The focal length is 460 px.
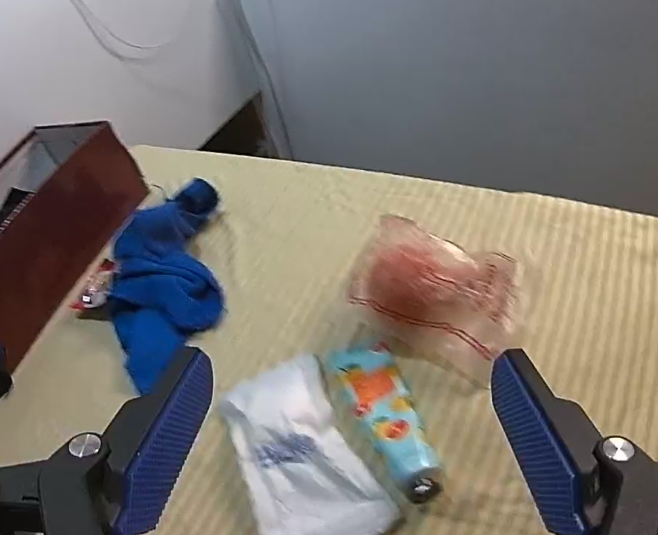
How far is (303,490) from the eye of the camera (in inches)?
9.12

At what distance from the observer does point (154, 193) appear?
480 mm

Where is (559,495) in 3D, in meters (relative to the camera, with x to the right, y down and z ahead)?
(0.042, 0.043, 0.070)

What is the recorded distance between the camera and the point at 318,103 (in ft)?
2.69

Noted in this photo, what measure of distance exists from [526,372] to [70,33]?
65.3 centimetres

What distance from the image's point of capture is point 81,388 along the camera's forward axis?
32.6 cm

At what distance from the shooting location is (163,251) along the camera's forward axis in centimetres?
35.7

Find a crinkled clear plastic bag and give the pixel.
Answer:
[432,293]

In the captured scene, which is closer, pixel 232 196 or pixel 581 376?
pixel 581 376

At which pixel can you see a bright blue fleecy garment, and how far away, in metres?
[166,282], 0.339 metres

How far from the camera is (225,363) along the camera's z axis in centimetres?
31.0

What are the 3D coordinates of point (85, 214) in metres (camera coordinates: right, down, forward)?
(-0.245, -0.049, 0.412)

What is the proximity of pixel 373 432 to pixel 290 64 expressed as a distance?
0.72 metres

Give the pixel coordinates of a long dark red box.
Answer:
(35, 248)

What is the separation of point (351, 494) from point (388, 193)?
0.24 m

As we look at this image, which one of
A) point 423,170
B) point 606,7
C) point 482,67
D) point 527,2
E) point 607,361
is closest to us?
point 607,361

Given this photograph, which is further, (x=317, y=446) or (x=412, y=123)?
(x=412, y=123)

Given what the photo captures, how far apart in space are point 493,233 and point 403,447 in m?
0.17

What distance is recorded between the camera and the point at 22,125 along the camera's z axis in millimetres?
477

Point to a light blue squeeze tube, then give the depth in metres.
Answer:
(385, 420), 0.239 metres

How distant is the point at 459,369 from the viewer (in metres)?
0.26
